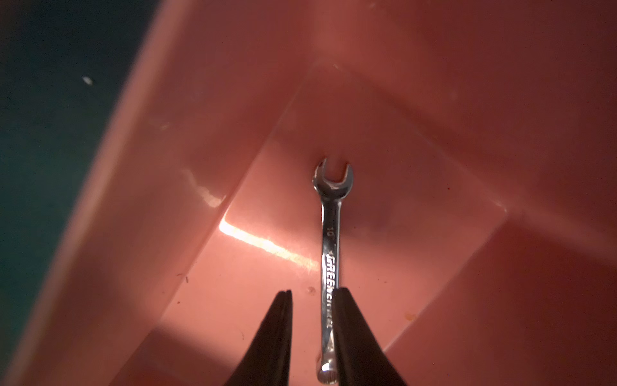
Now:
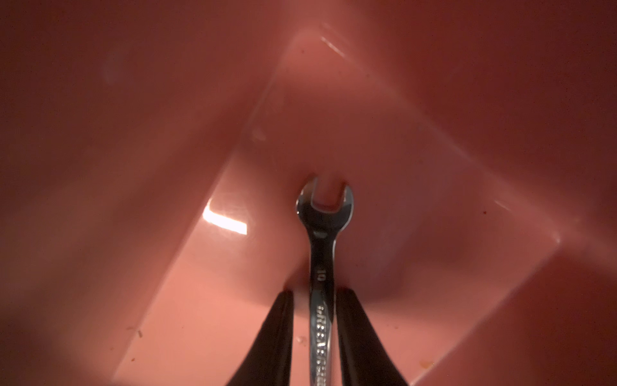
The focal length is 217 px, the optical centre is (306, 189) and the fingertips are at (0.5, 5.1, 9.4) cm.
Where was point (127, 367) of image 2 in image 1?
[173, 309]
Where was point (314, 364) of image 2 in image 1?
[325, 307]
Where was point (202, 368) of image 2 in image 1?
[232, 311]
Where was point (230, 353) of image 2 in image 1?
[256, 302]
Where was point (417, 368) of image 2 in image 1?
[402, 320]
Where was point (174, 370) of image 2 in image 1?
[211, 312]
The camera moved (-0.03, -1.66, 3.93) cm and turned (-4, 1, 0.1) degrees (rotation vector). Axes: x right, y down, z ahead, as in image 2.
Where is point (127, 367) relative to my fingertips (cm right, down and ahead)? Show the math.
Same point in image 1: (173, 309)
Lens distortion: small
Without the rotation = (173, 309) rotated by (4, -1, -0.1) degrees = (173, 291)
Shift in y = 291 − 367 = -76 px
Pixels from centre = 291 − 189 = 102 px
Depth = (focal length × move down − pixels from centre × move ahead) ÷ shift = (217 × (-1.66) − 102 × 3.93) ÷ (-76) = (-360.22 − 400.86) ÷ (-76) = -761.08 ÷ (-76) = 10.0 cm
Right of the camera ≈ -8.3 cm
Down from the camera ≈ 7.7 cm
From the fingertips = (right, down, depth) − fingertips = (-8.3, 7.7, 10.0) − (0.5, 5.1, 9.4) = (-8.8, 2.6, 0.6) cm
Between the fingers? no
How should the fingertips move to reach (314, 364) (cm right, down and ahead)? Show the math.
Same point in image 1: (325, 307)
Lens distortion: small
Without the rotation = (325, 307) rotated by (4, -1, -0.1) degrees = (321, 288)
Shift in y = 288 − 364 = -76 px
Pixels from centre = 288 − 189 = 99 px
Depth = (focal length × move down − pixels from centre × move ahead) ÷ shift = (217 × (-1.66) − 99 × 3.93) ÷ (-76) = (-360.22 − 389.07) ÷ (-76) = -749.29 ÷ (-76) = 9.9 cm
Right of the camera ≈ 0.4 cm
Down from the camera ≈ 7.5 cm
From the fingertips = (right, down, depth) − fingertips = (0.4, 7.5, 9.9) − (0.5, 5.1, 9.4) = (-0.1, 2.4, 0.5) cm
Between the fingers? no
